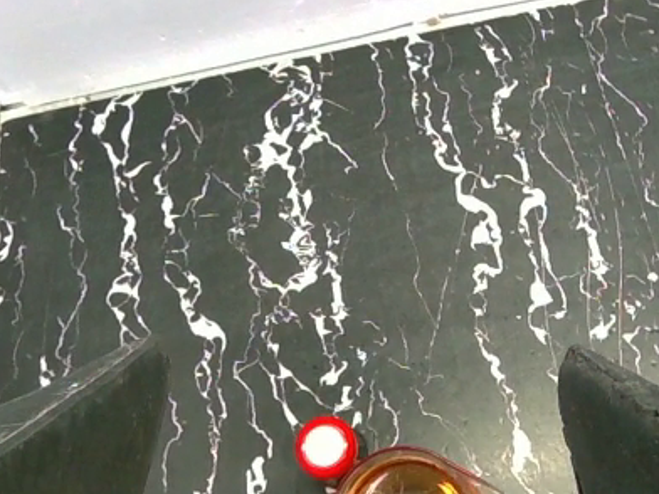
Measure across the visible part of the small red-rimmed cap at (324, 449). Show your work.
Physical size: about 3.6 cm
Edge pixels: (304, 470), (349, 425)
Size in pixels = sqrt((349 - 304)^2 + (470 - 425)^2) = 64 px
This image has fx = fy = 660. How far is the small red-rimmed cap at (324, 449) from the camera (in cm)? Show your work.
Depth = focal length * physical size / size in pixels = 660 * 3.6 / 64 = 37.1 cm
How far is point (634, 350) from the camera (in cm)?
44.8
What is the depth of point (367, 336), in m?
0.475
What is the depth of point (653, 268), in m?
0.468
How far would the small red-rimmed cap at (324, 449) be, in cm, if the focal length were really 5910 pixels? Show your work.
Depth = focal length * physical size / size in pixels = 5910 * 3.6 / 64 = 332.4 cm
